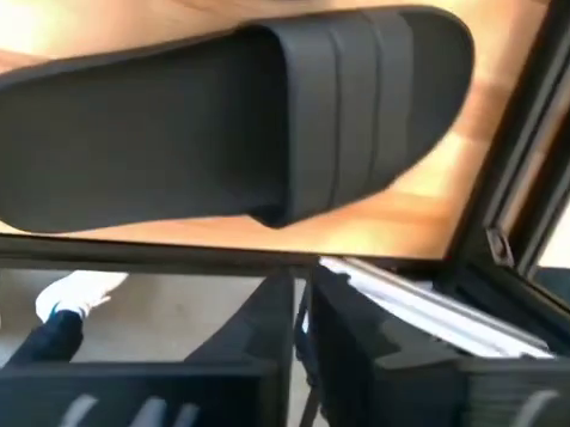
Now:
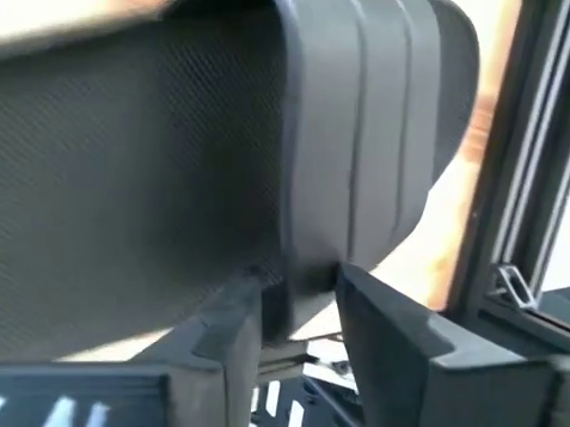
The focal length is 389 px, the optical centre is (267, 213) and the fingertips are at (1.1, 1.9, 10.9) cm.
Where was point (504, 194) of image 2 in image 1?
[501, 170]
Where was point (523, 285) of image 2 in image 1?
[507, 247]
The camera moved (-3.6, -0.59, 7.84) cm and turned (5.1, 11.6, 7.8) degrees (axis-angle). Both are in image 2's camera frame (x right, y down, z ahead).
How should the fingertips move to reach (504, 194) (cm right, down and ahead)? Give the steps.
Match in image 1: (501, 170)
Lens distortion: small
With the camera's turn undone = (501, 170) rotated by (-5.1, -11.6, -7.8) degrees = (398, 184)
Shift in x = 398 - 504 = -106 px
Pixels from centre = 398 - 267 = 131 px
Depth = (focal length * move right - pixels from centre * move ahead) / shift = (389 * (-3.6) - 131 * 7.84) / (-106) = (-1400.4 - 1027.04) / (-106) = -2427.44 / (-106) = 22.9 cm
Right of the camera: about 14.1 cm
Down from the camera: about -1.2 cm
From the fingertips = (right, down, depth) - fingertips = (14.1, -1.2, 22.9) - (1.1, 1.9, 10.9) = (13.0, -3.1, 12.0) cm
Between the fingers? no
